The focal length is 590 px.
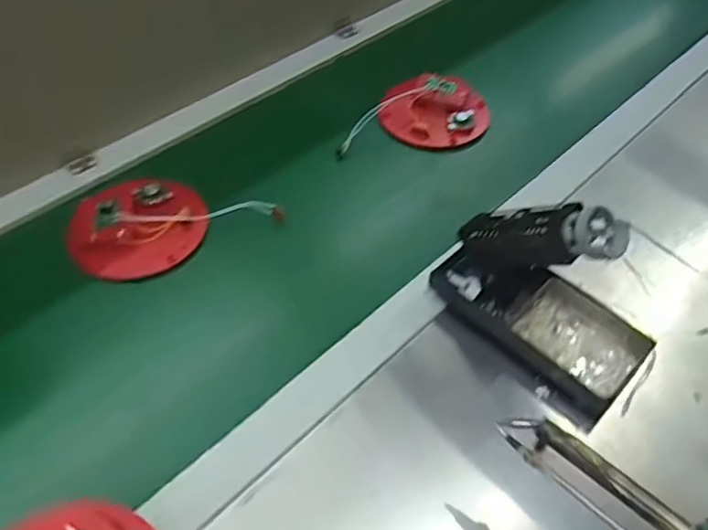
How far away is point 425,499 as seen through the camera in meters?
0.69

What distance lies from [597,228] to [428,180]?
0.807 ft

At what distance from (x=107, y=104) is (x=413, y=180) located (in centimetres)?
34.0

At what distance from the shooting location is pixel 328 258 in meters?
0.62

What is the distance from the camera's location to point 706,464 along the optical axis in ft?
1.43

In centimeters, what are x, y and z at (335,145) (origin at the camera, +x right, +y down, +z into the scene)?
(-2.1, -13.2, 65.6)

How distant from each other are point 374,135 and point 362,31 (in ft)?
0.77

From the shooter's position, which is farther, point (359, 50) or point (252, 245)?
point (359, 50)

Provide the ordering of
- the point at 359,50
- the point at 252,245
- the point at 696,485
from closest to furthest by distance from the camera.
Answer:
the point at 696,485
the point at 252,245
the point at 359,50

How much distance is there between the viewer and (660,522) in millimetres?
293

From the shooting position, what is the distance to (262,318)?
0.62 meters

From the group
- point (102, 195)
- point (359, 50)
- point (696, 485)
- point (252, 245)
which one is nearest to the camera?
point (696, 485)

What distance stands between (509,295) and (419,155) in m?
0.21

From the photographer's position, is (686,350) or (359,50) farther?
(359,50)

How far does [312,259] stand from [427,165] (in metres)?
0.16

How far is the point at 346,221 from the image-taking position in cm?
62.7

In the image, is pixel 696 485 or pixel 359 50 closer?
pixel 696 485

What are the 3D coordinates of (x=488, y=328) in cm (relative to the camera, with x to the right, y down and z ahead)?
(10.7, 5.0, 47.1)

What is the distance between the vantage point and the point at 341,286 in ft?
2.04

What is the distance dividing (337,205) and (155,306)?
215 mm

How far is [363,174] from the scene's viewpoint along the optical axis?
0.64 metres

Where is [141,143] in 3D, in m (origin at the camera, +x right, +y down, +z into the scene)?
(-0.230, -0.132, 0.642)

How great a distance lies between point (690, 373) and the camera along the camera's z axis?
18.64 inches
